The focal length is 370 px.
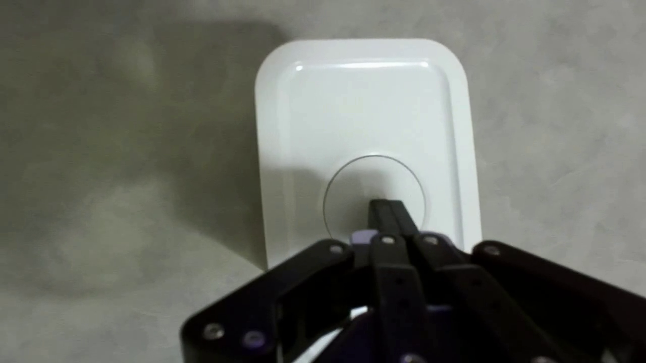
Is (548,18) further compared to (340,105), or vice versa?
(548,18)

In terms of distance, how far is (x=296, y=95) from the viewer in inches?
6.56

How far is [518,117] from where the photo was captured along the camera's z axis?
14.80 inches

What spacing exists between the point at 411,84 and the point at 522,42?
27.3 centimetres

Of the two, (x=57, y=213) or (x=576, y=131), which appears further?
(x=576, y=131)

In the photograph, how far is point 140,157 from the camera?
30.5 cm

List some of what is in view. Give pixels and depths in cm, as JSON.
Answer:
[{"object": "round button", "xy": [353, 189], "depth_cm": 17.1}, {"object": "white lid", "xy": [368, 110], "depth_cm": 17.4}]

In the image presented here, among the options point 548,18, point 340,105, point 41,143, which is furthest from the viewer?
point 548,18

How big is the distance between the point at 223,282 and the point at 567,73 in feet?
1.314

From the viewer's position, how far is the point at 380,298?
90mm

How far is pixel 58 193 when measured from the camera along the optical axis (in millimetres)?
293

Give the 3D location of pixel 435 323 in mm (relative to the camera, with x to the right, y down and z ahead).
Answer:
(27, 34, 89)

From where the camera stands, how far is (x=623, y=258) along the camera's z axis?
402mm

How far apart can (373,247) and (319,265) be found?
22 mm

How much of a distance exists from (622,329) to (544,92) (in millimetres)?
355

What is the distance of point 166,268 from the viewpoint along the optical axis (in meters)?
0.309

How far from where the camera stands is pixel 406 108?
6.97 inches

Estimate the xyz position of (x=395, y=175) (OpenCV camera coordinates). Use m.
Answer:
(0.034, -0.004, 0.175)
